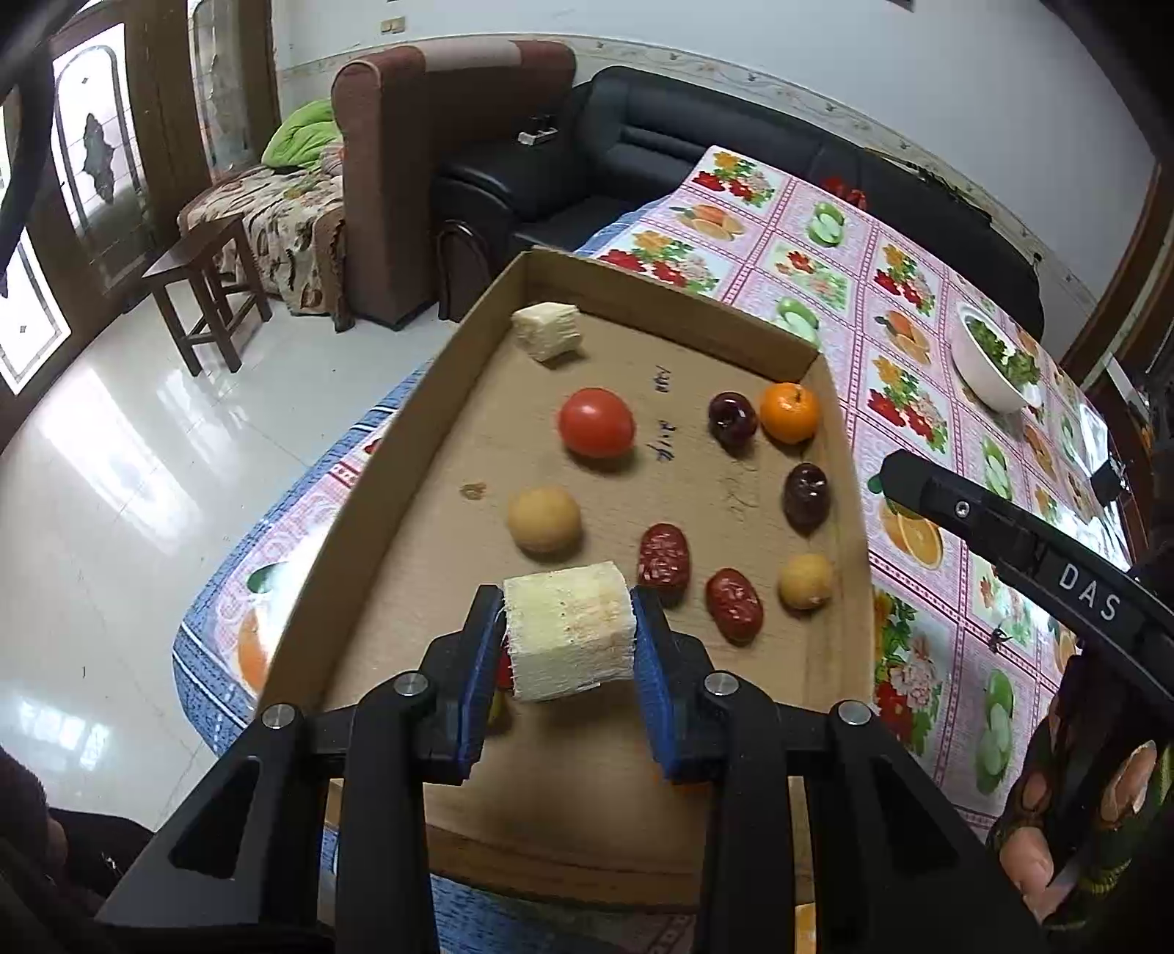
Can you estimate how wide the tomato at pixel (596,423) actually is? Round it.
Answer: 3 cm
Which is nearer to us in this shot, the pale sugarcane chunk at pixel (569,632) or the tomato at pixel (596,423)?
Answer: the pale sugarcane chunk
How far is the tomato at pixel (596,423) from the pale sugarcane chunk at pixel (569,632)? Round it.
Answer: 11 cm
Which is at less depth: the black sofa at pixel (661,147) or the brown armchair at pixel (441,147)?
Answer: the brown armchair
